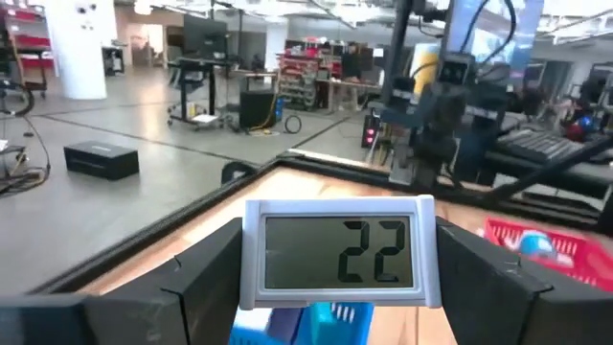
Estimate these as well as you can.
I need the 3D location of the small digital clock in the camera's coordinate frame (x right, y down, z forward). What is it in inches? (0.3, 0.9, 3.7)
